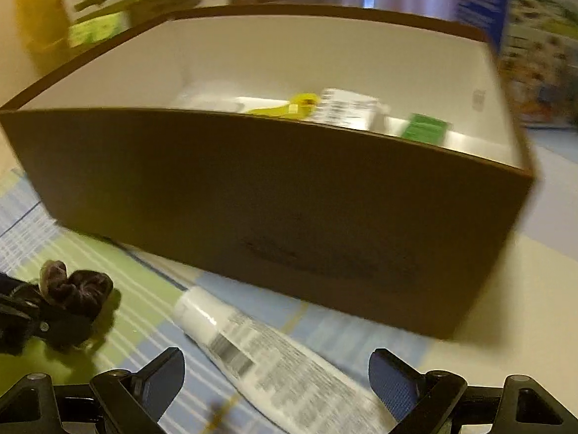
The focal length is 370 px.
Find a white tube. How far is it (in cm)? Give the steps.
Pixel: (272, 369)
Endpoints: (255, 408), (299, 343)
Apparent size = sqrt((299 - 255)**2 + (408 - 343)**2) = 78 px
True size ~ 4.1 cm
Distance = focal length * true size / apparent size = 370 * 4.1 / 78 = 19.4 cm
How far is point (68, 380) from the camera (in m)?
0.194
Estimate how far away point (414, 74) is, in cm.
30.2
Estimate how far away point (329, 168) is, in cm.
13.9
